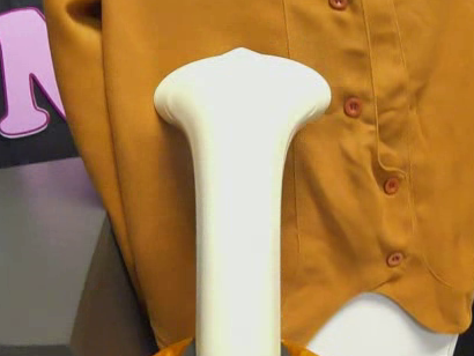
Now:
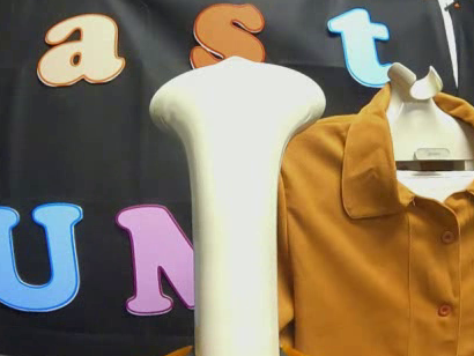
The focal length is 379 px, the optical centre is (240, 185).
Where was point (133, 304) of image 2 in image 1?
[5, 125]
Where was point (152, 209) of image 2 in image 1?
[22, 13]
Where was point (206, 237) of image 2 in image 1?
moved
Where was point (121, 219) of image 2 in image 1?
out of view
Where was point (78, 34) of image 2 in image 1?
out of view
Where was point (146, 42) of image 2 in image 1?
out of view
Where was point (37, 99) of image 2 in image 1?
out of view
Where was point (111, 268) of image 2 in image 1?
out of view
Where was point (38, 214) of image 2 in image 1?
out of view
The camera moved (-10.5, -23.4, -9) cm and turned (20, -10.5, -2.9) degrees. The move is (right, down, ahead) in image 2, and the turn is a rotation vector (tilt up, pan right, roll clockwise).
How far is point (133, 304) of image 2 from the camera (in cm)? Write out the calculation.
In image 1: (5, 125)
Lens distortion: too large to triangulate
Estimated depth ≈ 85.9 cm
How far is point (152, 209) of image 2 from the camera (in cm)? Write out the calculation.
In image 1: (22, 13)
Lens distortion: too large to triangulate
Estimated depth ≈ 89.0 cm
